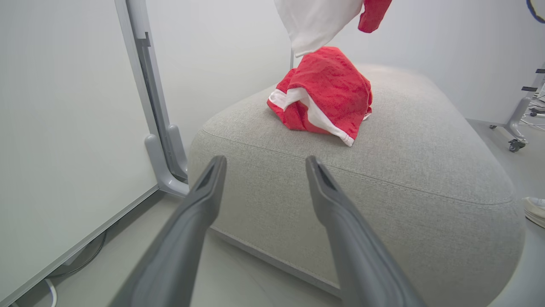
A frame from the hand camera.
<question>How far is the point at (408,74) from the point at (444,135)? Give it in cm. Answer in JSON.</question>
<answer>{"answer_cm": 54.4}</answer>
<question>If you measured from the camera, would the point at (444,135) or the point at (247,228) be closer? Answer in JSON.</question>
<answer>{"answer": "point at (444,135)"}</answer>
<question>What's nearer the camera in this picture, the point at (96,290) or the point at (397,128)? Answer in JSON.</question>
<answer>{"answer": "point at (397,128)"}</answer>
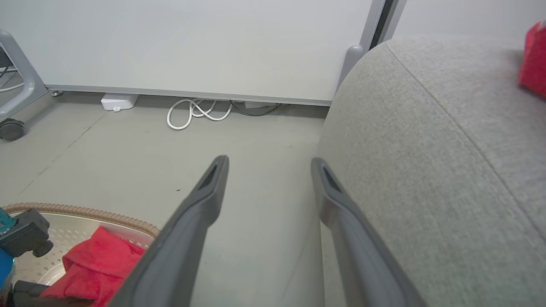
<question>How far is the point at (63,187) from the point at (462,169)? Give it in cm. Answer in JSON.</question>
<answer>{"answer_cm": 69.0}</answer>
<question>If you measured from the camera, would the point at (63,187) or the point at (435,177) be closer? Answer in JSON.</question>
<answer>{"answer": "point at (435,177)"}</answer>
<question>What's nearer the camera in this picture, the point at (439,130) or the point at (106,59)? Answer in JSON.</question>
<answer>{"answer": "point at (439,130)"}</answer>
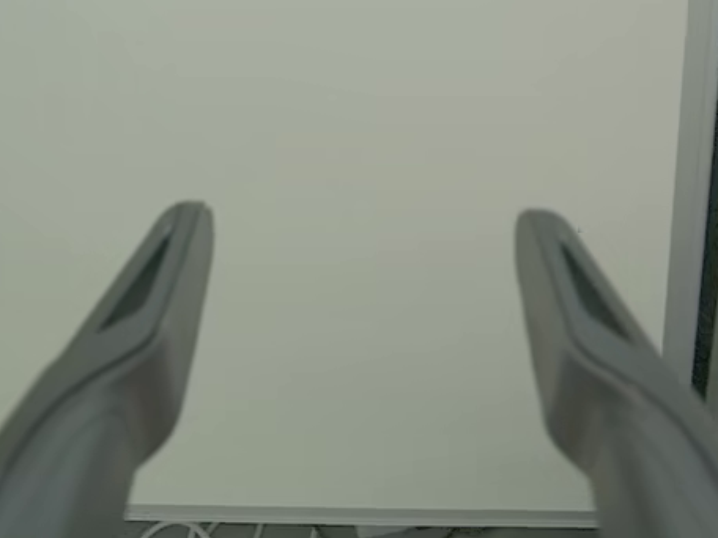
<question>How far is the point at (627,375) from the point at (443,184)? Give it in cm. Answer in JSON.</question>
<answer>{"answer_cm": 60.9}</answer>
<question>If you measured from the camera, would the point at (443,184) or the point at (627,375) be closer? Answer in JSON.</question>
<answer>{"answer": "point at (627,375)"}</answer>
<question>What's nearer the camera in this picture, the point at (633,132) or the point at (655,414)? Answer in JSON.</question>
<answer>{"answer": "point at (655,414)"}</answer>
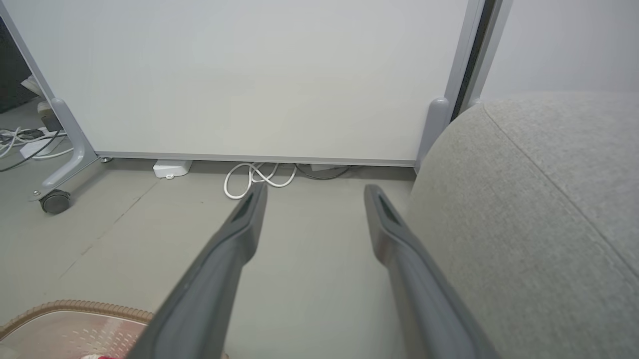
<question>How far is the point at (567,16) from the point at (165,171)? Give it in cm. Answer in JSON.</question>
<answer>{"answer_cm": 99.6}</answer>
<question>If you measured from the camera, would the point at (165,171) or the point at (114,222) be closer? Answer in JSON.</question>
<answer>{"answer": "point at (114,222)"}</answer>
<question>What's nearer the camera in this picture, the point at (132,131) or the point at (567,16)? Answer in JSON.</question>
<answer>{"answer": "point at (567,16)"}</answer>
